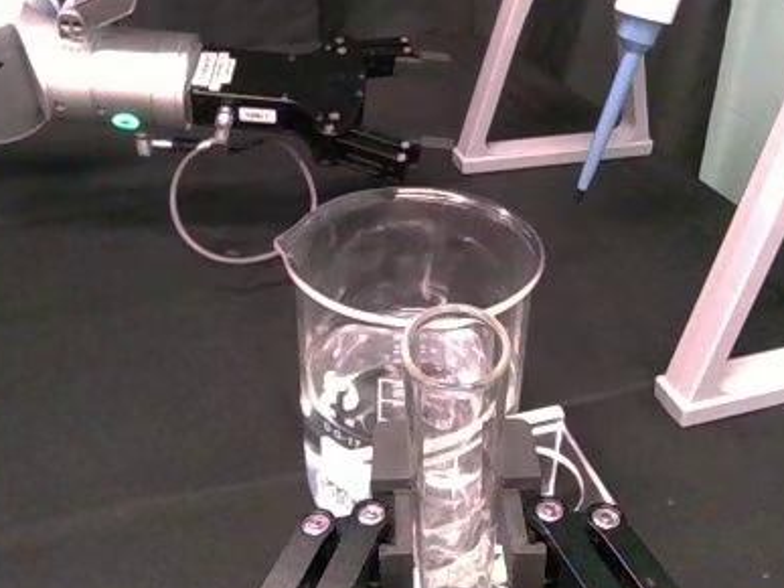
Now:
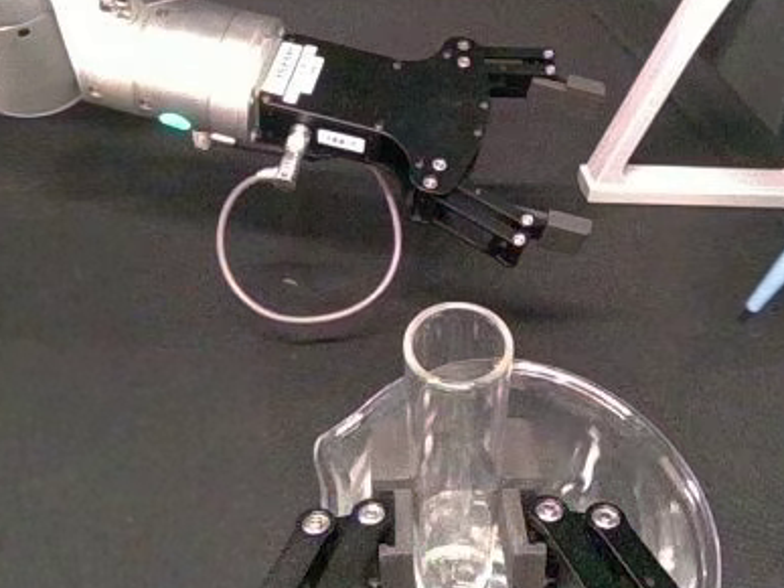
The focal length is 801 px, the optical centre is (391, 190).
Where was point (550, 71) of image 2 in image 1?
[407, 51]
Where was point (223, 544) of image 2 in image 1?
[213, 415]
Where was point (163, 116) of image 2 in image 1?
[115, 118]
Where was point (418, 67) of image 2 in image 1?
[307, 58]
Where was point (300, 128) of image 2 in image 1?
[225, 109]
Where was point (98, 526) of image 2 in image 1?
[110, 421]
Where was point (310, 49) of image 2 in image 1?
[224, 54]
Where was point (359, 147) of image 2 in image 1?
[272, 117]
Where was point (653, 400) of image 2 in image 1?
hidden
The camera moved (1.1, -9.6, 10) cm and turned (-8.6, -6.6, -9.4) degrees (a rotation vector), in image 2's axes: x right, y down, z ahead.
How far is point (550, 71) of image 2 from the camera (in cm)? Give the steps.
Same point in image 1: (407, 51)
Lens distortion: small
Without the rotation = (407, 51) rotated by (8.6, 6.6, 9.4) degrees = (536, -66)
Parallax in y = -66 − 71 = -137 px
Pixels from centre = -66 − 190 = -256 px
Depth = (focal length × move down − pixels from centre × move ahead) / parallax = (801 × (-9.6) − (-256) × 10) / (-137) = (-7689.6 − (-2560)) / (-137) = -5129.6 / (-137) = 37.4 cm
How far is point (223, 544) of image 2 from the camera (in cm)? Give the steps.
Same point in image 1: (213, 415)
Lens distortion: small
Without the rotation = (213, 415) rotated by (8.6, 6.6, 9.4) degrees = (288, 264)
Parallax in y = 264 − 544 = -280 px
Pixels from centre = 264 − 190 = 74 px
Depth = (focal length × move down − pixels from centre × move ahead) / parallax = (801 × (-9.6) − 74 × 10) / (-280) = (-7689.6 − 740) / (-280) = -8429.6 / (-280) = 30.1 cm
